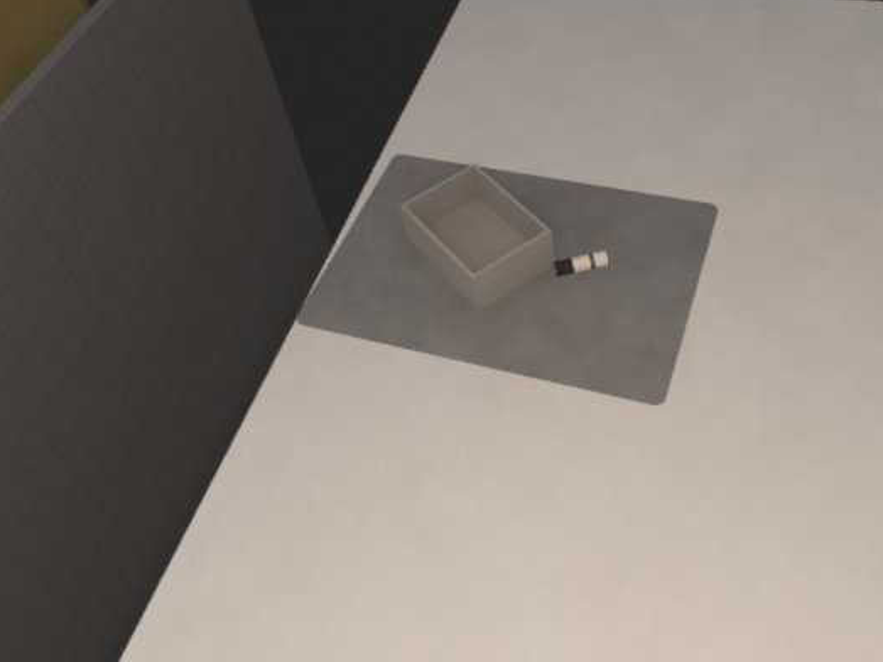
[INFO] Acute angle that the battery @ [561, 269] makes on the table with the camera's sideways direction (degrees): 9°
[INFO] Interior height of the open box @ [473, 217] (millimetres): 42 millimetres
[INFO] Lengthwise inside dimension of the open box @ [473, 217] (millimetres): 117 millimetres
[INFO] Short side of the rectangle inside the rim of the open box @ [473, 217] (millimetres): 82 millimetres
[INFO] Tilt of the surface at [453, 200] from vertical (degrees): 1°
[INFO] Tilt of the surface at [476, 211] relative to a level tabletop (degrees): 1°
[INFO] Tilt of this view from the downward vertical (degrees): 39°
